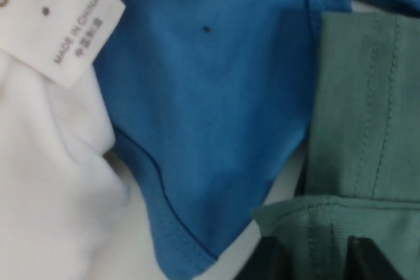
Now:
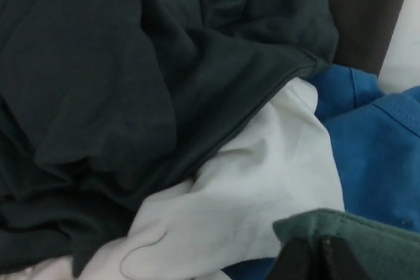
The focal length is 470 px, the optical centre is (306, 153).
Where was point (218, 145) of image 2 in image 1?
out of view
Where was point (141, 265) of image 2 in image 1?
out of view
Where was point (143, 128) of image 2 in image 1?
out of view
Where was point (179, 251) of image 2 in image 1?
out of view
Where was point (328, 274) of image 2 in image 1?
on the gripper
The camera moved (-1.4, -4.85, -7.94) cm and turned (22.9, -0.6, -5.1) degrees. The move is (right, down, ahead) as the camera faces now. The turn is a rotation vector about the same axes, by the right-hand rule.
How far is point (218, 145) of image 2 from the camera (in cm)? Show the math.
Match in image 1: out of view, so can't triangulate
Depth by eye ≈ 18.8 cm
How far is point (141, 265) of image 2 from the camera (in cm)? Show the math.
Match in image 1: out of view, so can't triangulate
Depth by eye ≈ 16.7 cm
